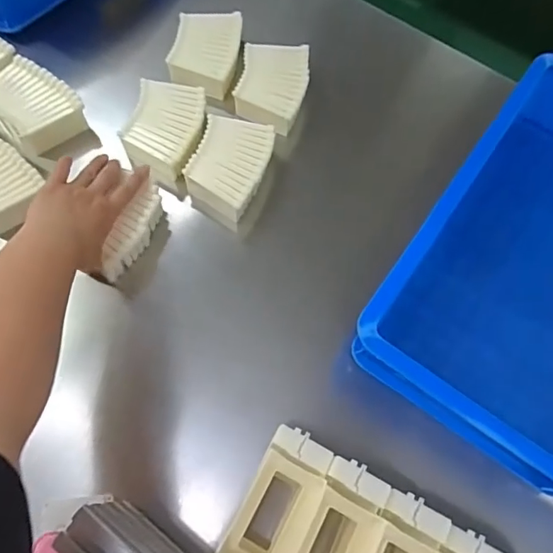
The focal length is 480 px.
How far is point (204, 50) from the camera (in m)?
0.60
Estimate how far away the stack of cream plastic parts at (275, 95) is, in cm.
59.5
